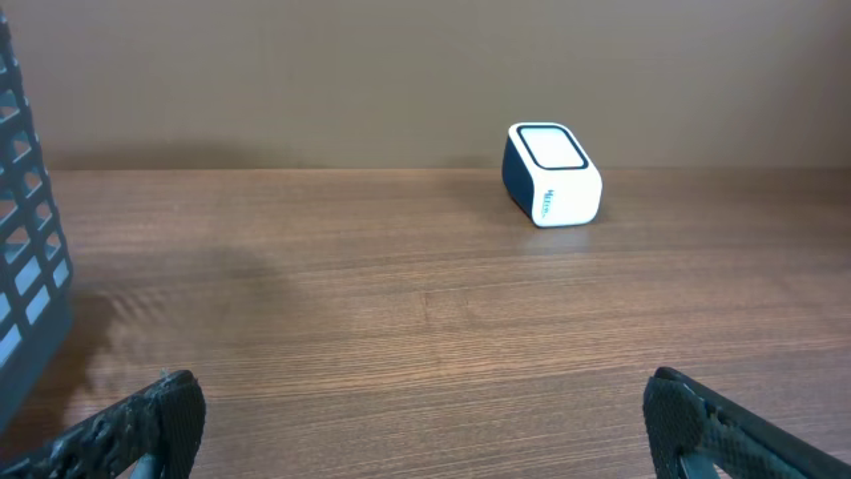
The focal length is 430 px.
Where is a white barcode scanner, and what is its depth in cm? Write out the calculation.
Position in the image: (551, 174)
Edge pixels: (503, 174), (599, 174)
Apparent span = 599 − 503 = 96 px
Actual span ≈ 11.3 cm
Distance = focal length × actual span ÷ apparent span = 430 × 11.3 ÷ 96 = 50.6 cm
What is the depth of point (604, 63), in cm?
58.8
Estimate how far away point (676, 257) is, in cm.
47.0
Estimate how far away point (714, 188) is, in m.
0.645
